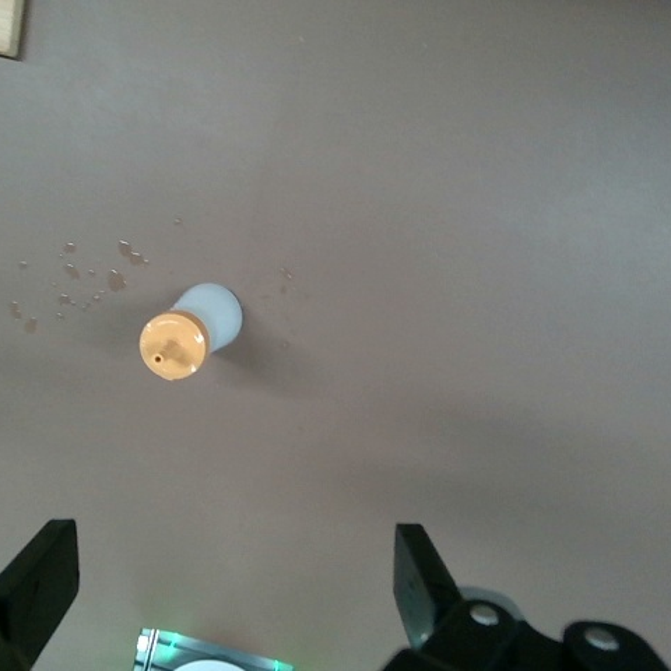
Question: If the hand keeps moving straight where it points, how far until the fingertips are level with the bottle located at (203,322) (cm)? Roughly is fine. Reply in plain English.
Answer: Approx. 30 cm.

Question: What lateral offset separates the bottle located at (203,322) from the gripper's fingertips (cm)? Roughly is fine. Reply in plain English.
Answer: For the bottle located at (203,322): 5 cm left.

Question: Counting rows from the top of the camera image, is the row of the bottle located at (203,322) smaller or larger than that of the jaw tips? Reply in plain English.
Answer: The row number is smaller for the bottle located at (203,322).

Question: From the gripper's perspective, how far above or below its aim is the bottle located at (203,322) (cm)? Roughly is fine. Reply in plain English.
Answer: Shift 4 cm up to line up.

